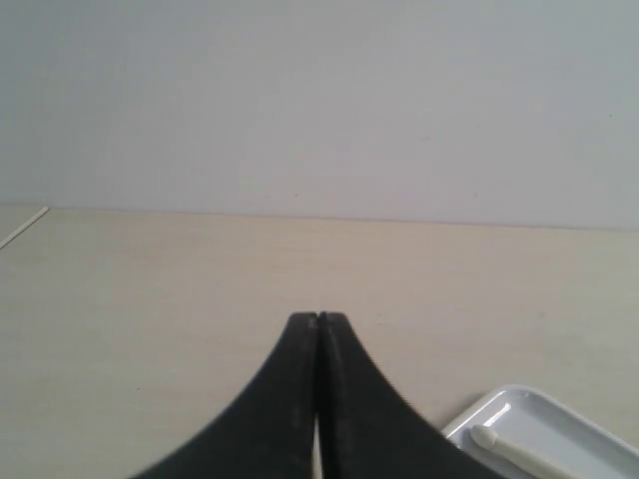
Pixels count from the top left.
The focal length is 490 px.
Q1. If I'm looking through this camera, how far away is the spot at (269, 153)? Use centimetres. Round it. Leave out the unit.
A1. 66

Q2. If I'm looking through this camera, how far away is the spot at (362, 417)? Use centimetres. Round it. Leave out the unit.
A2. 7

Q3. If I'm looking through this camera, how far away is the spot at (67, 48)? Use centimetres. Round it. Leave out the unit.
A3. 60

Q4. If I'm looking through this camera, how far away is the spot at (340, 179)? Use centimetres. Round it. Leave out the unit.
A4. 68

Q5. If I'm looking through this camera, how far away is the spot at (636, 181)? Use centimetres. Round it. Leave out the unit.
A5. 66

